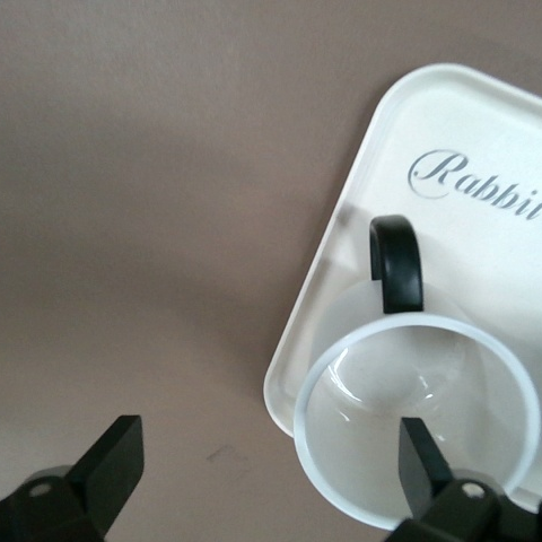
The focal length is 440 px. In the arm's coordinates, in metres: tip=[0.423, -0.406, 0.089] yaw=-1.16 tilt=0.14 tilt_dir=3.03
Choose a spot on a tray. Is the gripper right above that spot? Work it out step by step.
Tray: pixel (526, 198)
Where the gripper would land: (291, 350)
Error right in the picture ~ 0.125 m
Error up in the picture ~ 0.085 m
Picture right, in the arm's axes = (cos(yaw), sin(yaw)) = (cos(-1.16), sin(-1.16)) = (0.399, -0.917)
Picture up, in the arm's axes = (-sin(yaw), cos(yaw)) = (0.917, 0.399)
Move = error right * picture right + error up * picture up = 0.125 * (0.399, -0.917) + 0.085 * (0.917, 0.399) = (0.128, -0.081) m
New position = tip + move = (0.423, -0.406) + (0.128, -0.081) = (0.551, -0.487) m
Distance to move = sqrt(0.128**2 + (-0.081)**2) = 0.151 m
Lined up (within 0.02 m)? 0.151 >= 0.02, so no
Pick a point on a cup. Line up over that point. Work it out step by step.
Cup: pixel (399, 355)
Where the gripper would land: (291, 350)
Error right in the picture ~ 0.062 m
Error up in the picture ~ -0.004 m
Picture right, in the arm's axes = (cos(yaw), sin(yaw)) = (cos(-1.16), sin(-1.16)) = (0.399, -0.917)
Picture up, in the arm's axes = (-sin(yaw), cos(yaw)) = (0.917, 0.399)
Move = error right * picture right + error up * picture up = 0.062 * (0.399, -0.917) + (-0.004) * (0.917, 0.399) = (0.021, -0.058) m
New position = tip + move = (0.423, -0.406) + (0.021, -0.058) = (0.444, -0.464) m
Distance to move = sqrt(0.021**2 + (-0.058)**2) = 0.062 m
Lined up before moving (within 0.02 m)? 0.062 >= 0.02, so no
